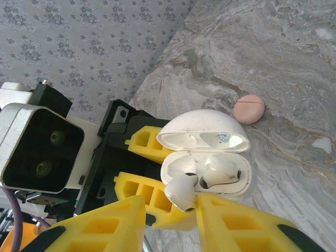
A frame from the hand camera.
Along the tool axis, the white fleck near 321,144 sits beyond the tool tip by 5.8 in.
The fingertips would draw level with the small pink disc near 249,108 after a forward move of 9.1 in.
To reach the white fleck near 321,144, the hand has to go right.
